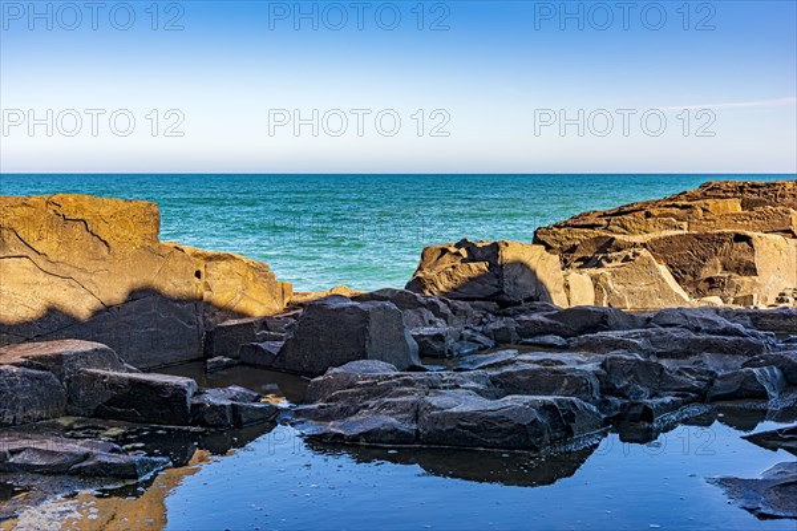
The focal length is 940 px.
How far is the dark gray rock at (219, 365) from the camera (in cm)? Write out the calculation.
Edges: (204, 369), (237, 360)
Actual size: about 36.8 cm
Size in pixels = sqrt((237 - 204)^2 + (369 - 360)^2) = 34 px
Depth = focal length * actual size / size in pixels = 940 * 36.8 / 34 = 1017.4 cm
